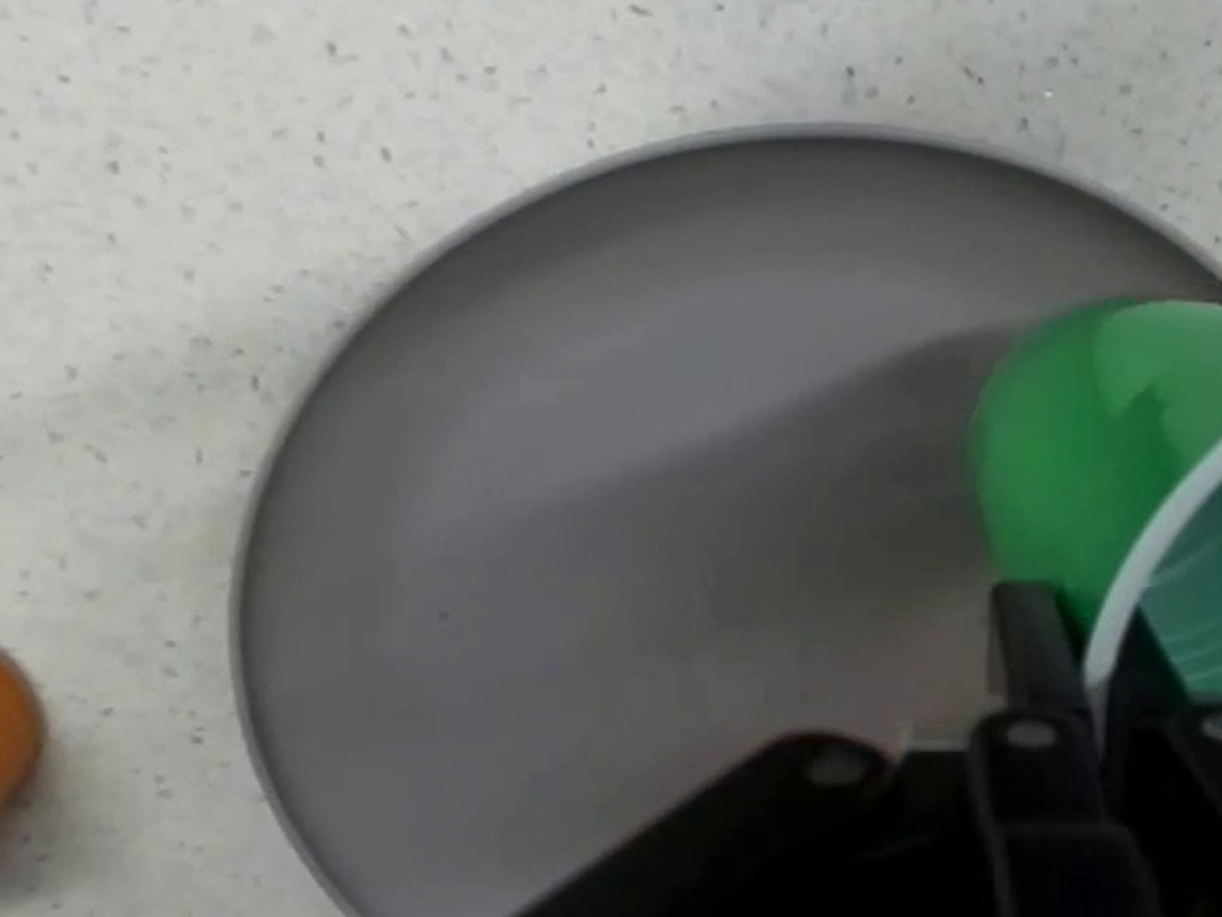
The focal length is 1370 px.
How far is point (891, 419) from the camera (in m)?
0.305
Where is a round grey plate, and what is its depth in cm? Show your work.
Pixel: (611, 554)
Endpoints: (240, 691), (1194, 253)
Apparent span = sqrt((1194 - 240)^2 + (691 - 253)^2) = 1050 px
Physical span: about 23.3 cm
Depth = focal length * physical span / apparent span = 1370 * 23.3 / 1050 = 30.4 cm
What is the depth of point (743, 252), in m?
0.285
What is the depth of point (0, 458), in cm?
30.0
